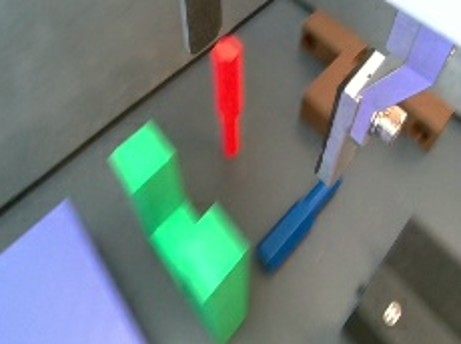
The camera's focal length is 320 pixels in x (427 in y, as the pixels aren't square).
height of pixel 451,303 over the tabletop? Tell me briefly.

Pixel 451,303 is 0.7 inches above the tabletop.

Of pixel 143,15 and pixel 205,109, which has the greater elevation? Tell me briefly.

Of pixel 143,15 and pixel 205,109, pixel 143,15 is higher.

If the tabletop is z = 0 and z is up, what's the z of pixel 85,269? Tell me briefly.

Pixel 85,269 is 2.1 inches above the tabletop.

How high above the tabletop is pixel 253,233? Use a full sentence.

Relative to the tabletop, the height of pixel 253,233 is 0.0 inches.

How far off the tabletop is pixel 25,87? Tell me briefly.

Pixel 25,87 is 2.2 inches above the tabletop.

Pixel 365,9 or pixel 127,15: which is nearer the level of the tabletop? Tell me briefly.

The one that's lower is pixel 365,9.

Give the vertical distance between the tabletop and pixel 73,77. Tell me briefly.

Measured up from the tabletop, pixel 73,77 is at 1.8 inches.

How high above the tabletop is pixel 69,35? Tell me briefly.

Measured up from the tabletop, pixel 69,35 is at 2.7 inches.

